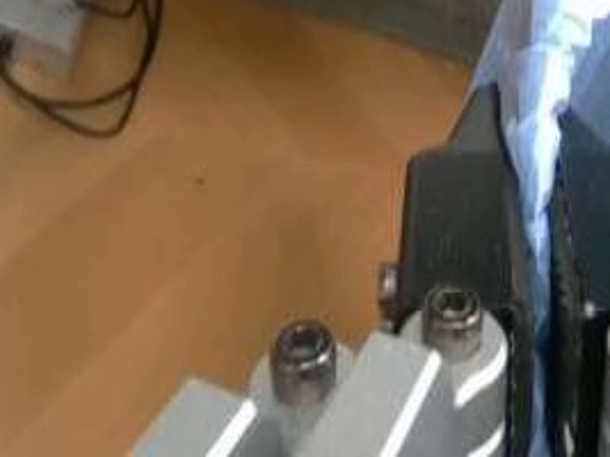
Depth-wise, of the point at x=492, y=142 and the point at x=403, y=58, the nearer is the point at x=492, y=142.
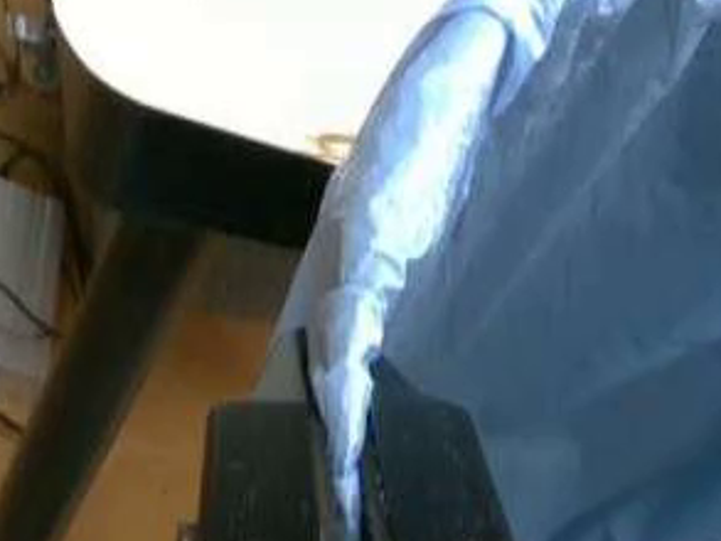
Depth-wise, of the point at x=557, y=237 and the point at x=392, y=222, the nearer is the point at x=392, y=222.
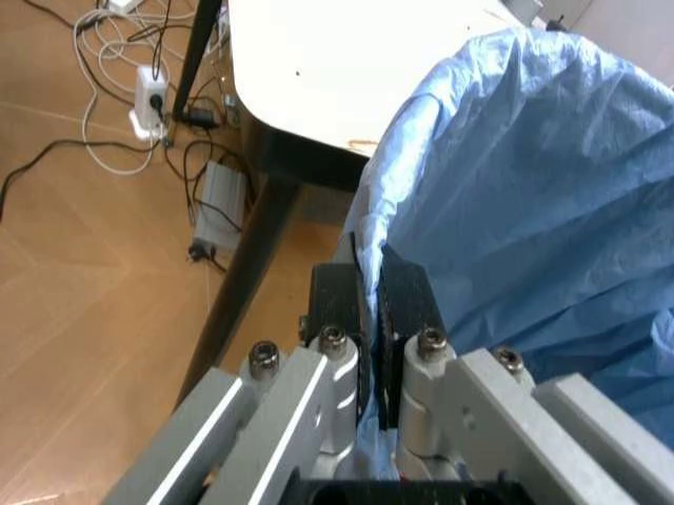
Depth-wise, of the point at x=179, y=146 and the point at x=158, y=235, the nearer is the point at x=158, y=235.
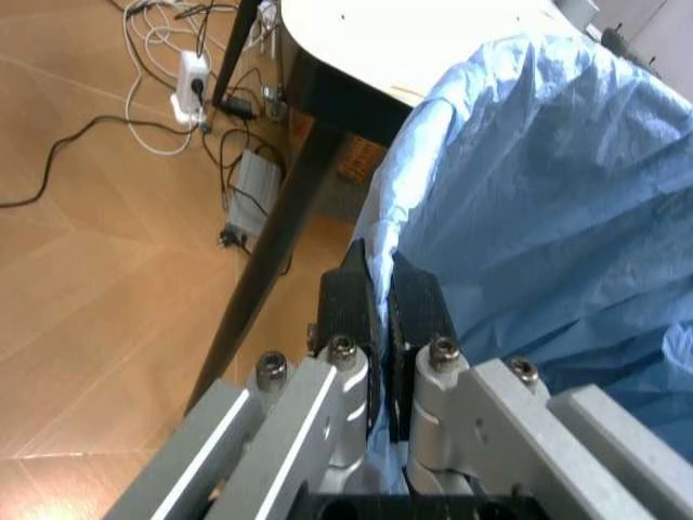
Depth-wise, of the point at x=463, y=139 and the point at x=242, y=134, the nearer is the point at x=463, y=139.
